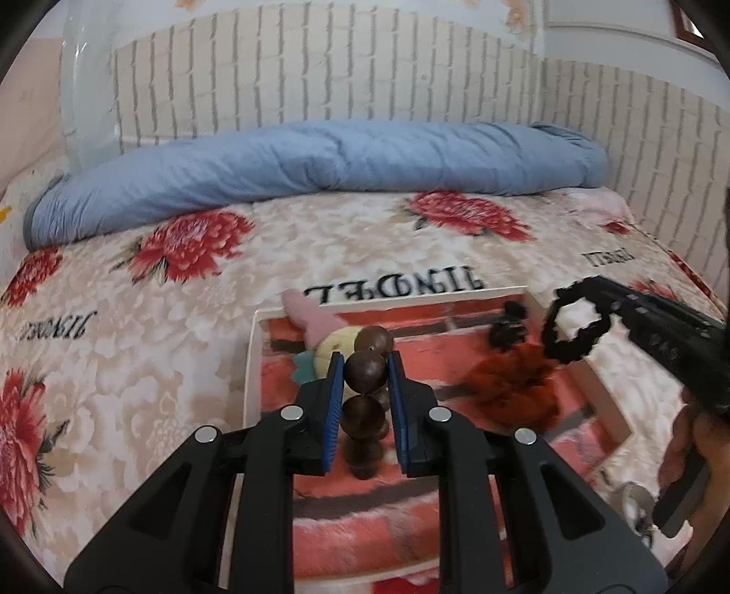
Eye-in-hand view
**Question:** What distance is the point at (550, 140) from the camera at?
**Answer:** Somewhere near 69.5 cm.

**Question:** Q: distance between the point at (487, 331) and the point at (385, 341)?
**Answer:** Roughly 21.7 cm in a straight line.

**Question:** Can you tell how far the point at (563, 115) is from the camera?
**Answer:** 85.9 cm.

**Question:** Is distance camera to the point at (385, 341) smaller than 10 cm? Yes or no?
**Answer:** No.

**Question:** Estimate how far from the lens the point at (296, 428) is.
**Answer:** Approximately 7.2 cm.

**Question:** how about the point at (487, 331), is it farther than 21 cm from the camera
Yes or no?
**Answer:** Yes.

